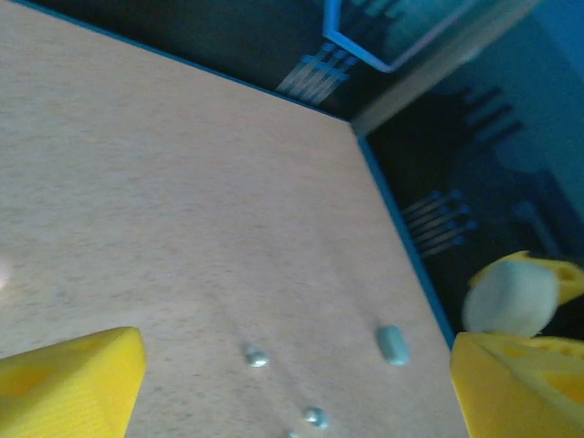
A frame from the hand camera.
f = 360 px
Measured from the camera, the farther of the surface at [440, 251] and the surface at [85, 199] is the surface at [440, 251].
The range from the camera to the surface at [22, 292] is 0.283 m.
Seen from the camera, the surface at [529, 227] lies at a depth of 0.667 m.
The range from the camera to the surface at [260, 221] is 0.507 m.
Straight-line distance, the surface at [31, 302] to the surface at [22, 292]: 0.011 m.
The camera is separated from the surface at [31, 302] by 0.284 m.
